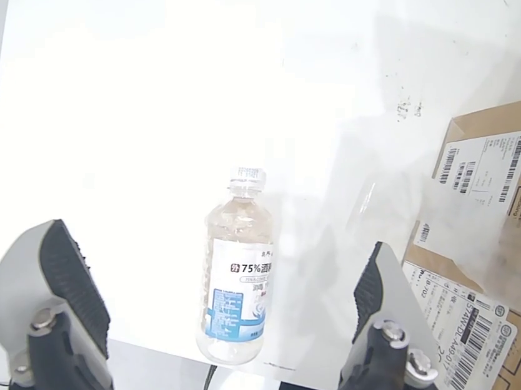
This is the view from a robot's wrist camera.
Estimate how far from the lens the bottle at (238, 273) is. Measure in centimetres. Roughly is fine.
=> 26 cm
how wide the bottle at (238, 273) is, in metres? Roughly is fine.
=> 0.06 m
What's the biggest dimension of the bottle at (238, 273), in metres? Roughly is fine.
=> 0.18 m
